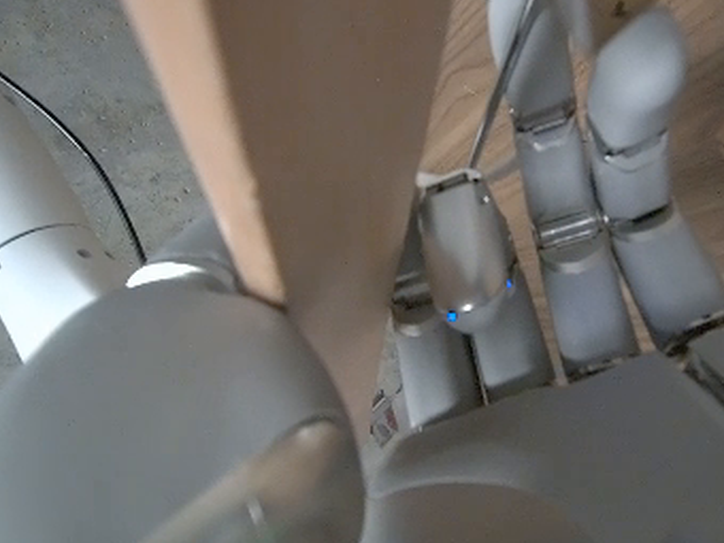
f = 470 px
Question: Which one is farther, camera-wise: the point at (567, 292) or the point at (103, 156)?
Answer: point at (103, 156)

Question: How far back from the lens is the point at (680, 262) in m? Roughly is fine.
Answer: 0.09

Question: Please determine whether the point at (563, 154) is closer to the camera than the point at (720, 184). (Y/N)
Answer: Y

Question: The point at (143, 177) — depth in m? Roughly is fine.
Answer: 0.82

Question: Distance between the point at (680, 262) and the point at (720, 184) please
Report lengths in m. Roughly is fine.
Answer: 0.21

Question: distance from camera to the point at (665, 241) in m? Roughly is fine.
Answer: 0.09

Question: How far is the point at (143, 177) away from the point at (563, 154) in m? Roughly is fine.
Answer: 0.82

